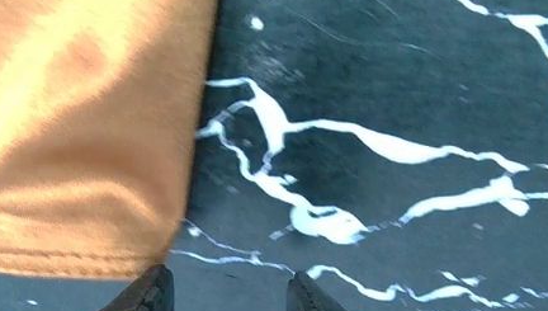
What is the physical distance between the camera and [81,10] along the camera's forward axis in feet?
0.421

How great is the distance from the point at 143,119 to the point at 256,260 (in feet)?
0.177

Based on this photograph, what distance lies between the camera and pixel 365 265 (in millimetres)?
160

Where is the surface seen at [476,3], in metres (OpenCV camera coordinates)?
(0.044, -0.033, 0.128)

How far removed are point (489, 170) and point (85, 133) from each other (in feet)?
0.340

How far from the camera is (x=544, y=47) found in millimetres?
132

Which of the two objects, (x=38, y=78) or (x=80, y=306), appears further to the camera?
(x=80, y=306)

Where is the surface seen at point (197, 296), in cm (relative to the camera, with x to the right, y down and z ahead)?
(-2.4, 4.4, 16.7)

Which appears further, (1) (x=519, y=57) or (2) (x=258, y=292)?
(2) (x=258, y=292)

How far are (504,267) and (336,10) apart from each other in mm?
87

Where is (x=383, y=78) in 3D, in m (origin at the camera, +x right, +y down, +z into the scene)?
(0.026, -0.018, 0.136)

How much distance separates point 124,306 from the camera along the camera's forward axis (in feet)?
0.351

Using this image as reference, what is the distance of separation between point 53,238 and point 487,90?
0.396 ft

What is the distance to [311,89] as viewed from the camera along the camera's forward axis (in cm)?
13.8

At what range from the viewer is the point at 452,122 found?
0.459 feet

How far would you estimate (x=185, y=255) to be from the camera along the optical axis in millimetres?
161

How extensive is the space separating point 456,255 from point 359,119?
5.1 cm

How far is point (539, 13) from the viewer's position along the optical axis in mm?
128

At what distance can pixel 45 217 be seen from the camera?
148 millimetres

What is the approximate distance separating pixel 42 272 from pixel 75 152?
41 millimetres

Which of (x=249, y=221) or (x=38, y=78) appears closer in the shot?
(x=38, y=78)
